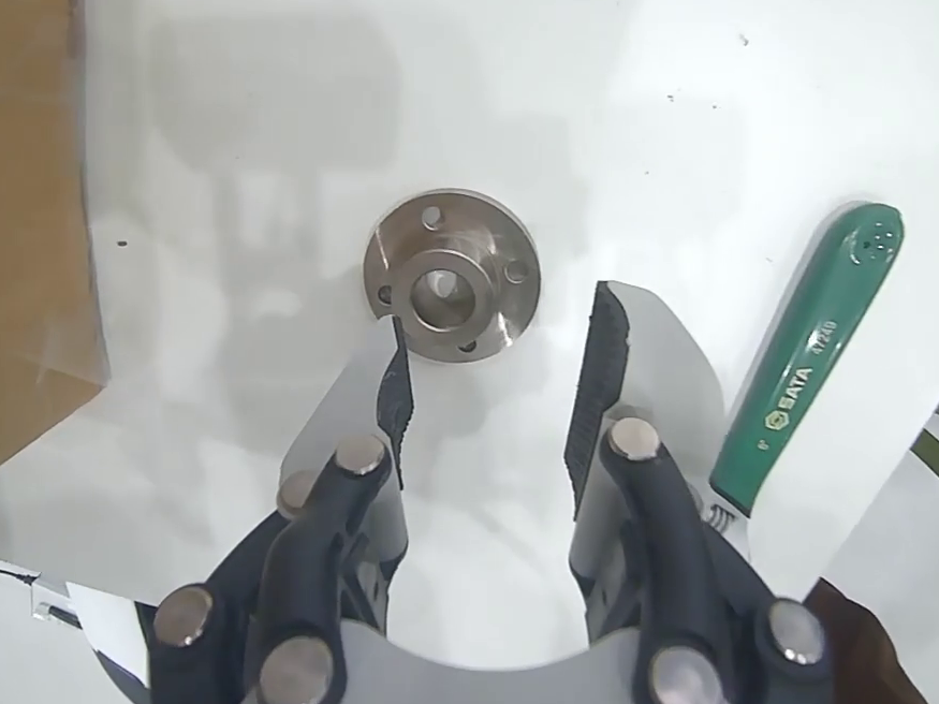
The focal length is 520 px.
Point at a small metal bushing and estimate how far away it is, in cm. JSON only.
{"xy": [452, 264], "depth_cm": 14.9}
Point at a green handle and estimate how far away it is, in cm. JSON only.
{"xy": [848, 267], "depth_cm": 14.7}
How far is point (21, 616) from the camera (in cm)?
121.8
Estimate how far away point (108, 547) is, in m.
0.236
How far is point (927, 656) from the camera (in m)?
1.095
